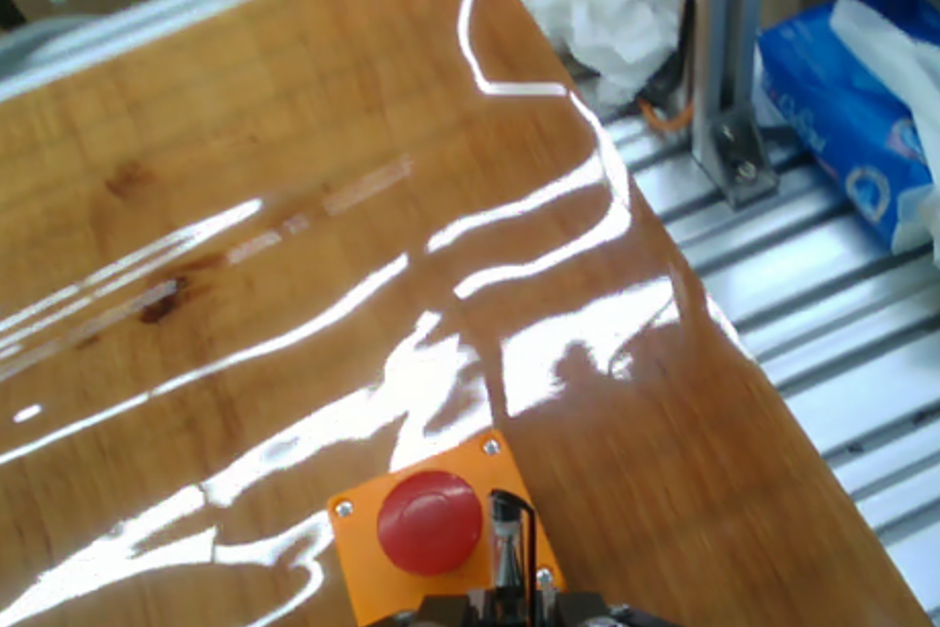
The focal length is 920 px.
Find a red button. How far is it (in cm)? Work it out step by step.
Position in the image: (431, 515)
Edges: (384, 546), (478, 500)
Size in pixels = sqrt((478 - 384)^2 + (546 - 500)^2) = 105 px
Real size: about 3.8 cm
Distance from the camera = focal length * real size / size in pixels = 920 * 3.8 / 105 = 33.3 cm
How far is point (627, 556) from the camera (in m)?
0.412
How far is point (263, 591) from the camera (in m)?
0.426
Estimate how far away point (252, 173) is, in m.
0.561
